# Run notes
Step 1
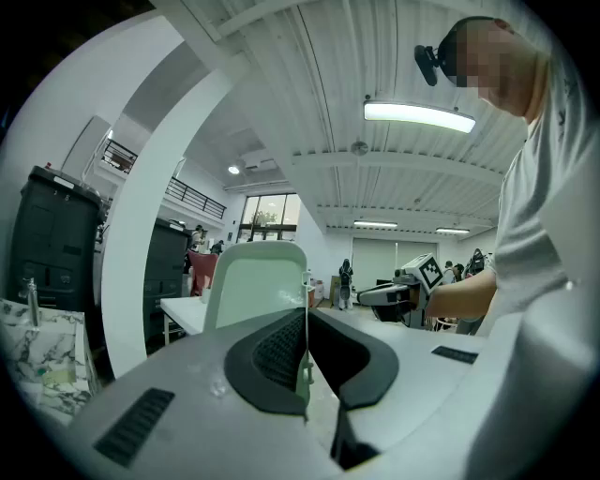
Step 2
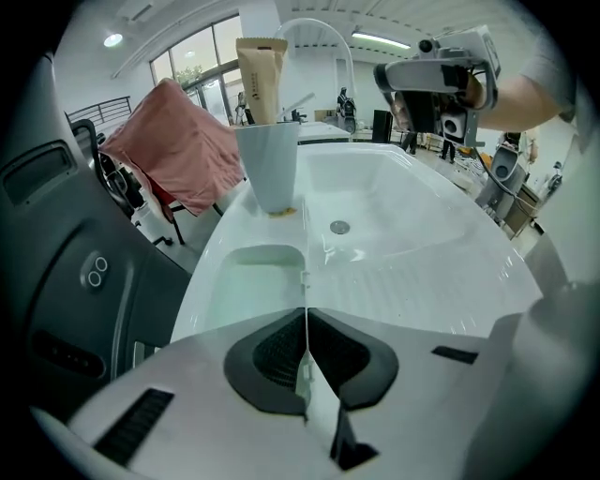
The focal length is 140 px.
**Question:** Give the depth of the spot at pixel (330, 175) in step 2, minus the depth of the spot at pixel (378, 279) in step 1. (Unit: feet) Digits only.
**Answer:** -12.5

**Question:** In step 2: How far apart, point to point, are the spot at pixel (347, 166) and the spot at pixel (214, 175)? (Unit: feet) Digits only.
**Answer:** 2.0

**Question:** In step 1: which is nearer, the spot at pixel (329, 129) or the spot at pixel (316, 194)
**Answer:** spot at pixel (329, 129)

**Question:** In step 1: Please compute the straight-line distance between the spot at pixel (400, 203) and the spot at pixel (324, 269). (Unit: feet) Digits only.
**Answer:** 11.2

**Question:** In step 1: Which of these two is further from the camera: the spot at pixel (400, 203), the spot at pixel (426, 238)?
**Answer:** spot at pixel (426, 238)

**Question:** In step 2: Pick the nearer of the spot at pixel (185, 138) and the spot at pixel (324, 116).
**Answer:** spot at pixel (185, 138)

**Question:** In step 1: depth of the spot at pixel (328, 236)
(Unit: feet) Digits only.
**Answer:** 18.3

